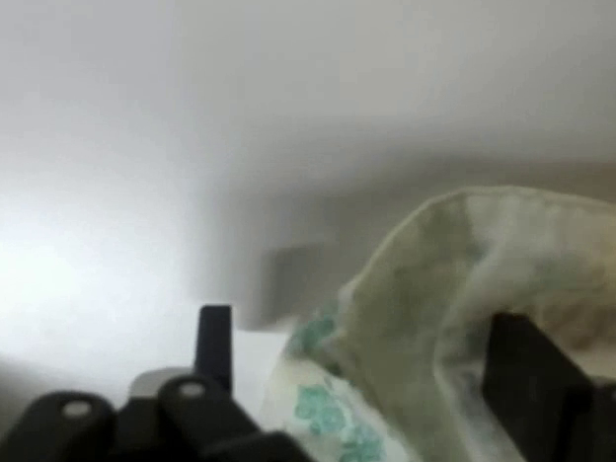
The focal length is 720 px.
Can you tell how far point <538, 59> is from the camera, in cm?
18.1
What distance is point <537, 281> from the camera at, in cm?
16.9
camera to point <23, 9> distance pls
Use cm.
17.5
